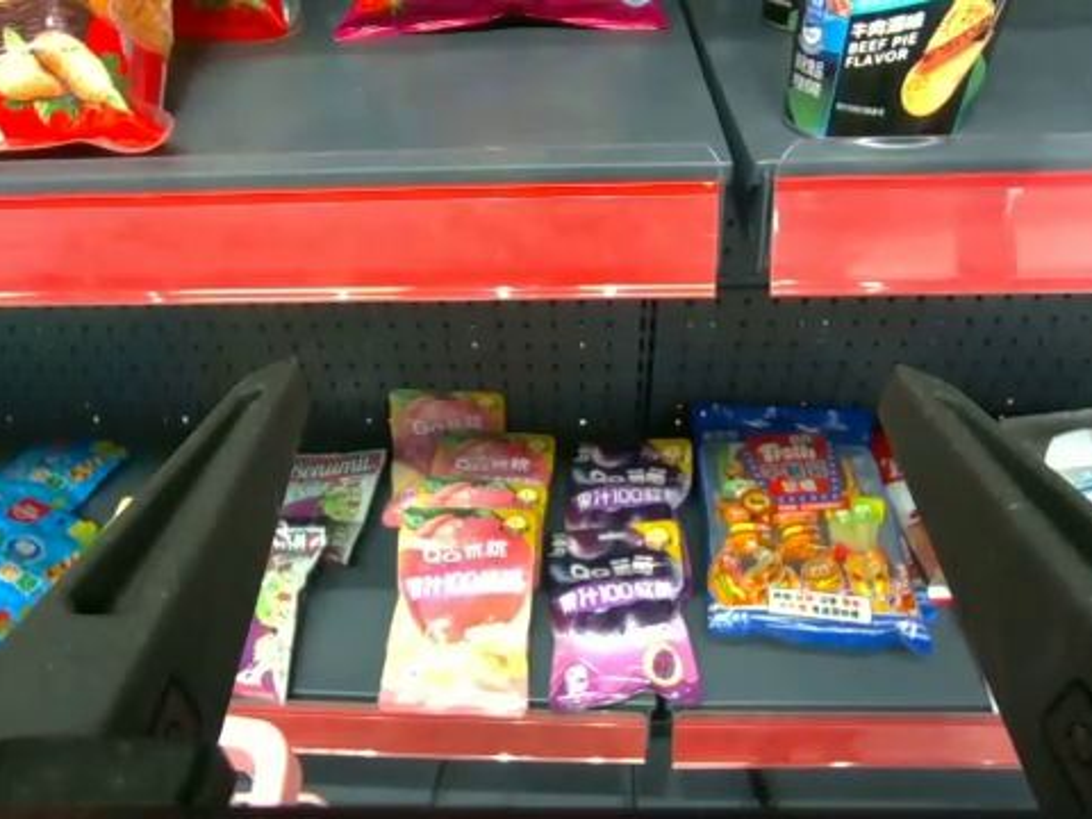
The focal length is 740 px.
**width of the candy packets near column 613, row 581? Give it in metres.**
I'd say 0.098 m.

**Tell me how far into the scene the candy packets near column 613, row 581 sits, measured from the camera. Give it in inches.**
Somewhere near 23.5 in.

